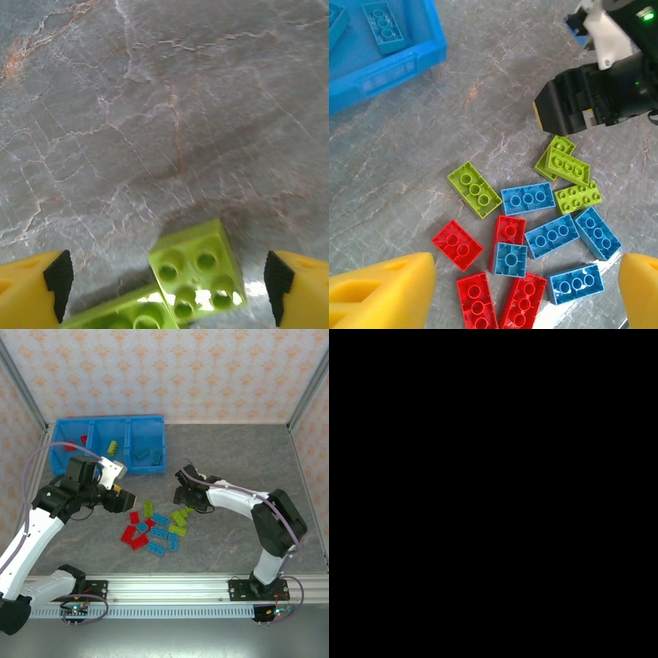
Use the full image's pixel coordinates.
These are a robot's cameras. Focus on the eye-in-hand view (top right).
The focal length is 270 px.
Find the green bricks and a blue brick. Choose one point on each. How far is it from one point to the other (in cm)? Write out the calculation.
Green bricks: at (567, 168), depth ≈ 36.4 cm
Blue brick: at (576, 282), depth ≈ 31.6 cm
Difference in the image plane ≈ 13.4 cm
Depth difference = 36.4 − 31.6 = 4.8 cm
Total distance = √(difference in the image plane² + depth difference²) = √(13.4² + 4.8²) = 14.2 cm
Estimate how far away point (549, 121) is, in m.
0.30
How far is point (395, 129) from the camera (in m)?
0.33
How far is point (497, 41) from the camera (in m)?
0.42
